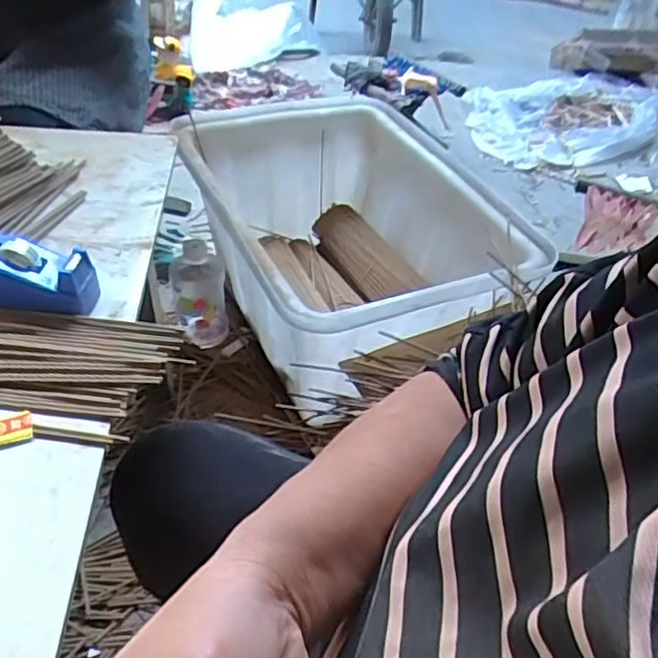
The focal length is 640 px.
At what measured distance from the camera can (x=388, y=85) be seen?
156.0 centimetres

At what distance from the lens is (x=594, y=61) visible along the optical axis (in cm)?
219.1

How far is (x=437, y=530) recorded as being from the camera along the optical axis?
238 mm

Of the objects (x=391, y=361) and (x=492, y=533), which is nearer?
(x=492, y=533)

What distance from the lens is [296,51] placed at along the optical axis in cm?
208.1

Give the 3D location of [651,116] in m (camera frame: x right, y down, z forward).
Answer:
(0.975, -0.644, 1.944)

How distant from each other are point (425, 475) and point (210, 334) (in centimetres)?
85.5

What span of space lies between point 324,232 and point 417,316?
477mm

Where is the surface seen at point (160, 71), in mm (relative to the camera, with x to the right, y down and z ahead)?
(-430, -656, 1636)

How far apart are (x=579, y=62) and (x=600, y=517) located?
93.96 inches

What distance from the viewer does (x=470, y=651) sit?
8.37 inches

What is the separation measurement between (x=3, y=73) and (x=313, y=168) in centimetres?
54.1

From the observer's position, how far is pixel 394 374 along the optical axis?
0.79 m

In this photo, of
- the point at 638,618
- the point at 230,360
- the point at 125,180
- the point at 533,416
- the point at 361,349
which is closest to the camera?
the point at 638,618

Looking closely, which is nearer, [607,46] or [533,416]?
[533,416]

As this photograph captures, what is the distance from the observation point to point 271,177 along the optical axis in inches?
46.41

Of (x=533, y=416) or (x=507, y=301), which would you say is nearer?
(x=533, y=416)

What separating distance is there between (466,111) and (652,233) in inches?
37.06

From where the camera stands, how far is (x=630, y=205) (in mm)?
1034

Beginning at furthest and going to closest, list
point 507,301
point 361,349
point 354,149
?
point 354,149 → point 507,301 → point 361,349

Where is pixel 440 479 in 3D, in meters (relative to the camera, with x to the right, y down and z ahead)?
(0.048, 0.065, 0.278)

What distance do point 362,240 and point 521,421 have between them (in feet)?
3.23

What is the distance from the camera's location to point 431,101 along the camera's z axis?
1.64 meters
